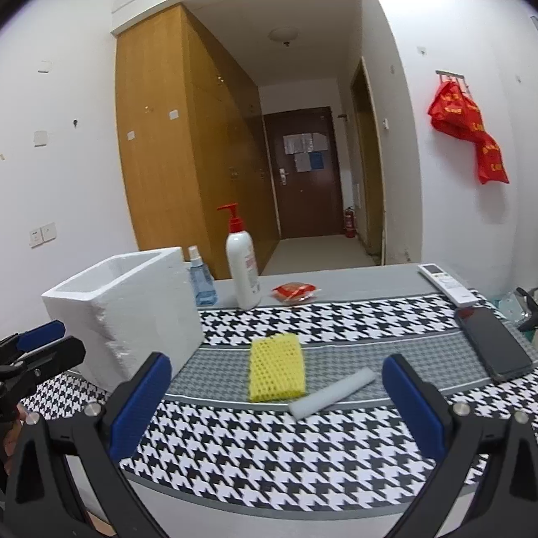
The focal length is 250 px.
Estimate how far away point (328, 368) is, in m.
0.31
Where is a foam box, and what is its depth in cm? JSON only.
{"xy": [129, 307], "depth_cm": 25.4}
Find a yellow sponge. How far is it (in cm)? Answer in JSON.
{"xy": [276, 357], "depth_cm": 32.0}
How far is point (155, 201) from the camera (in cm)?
149.1
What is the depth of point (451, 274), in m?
0.49
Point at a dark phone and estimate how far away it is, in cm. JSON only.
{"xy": [486, 333], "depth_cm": 27.1}
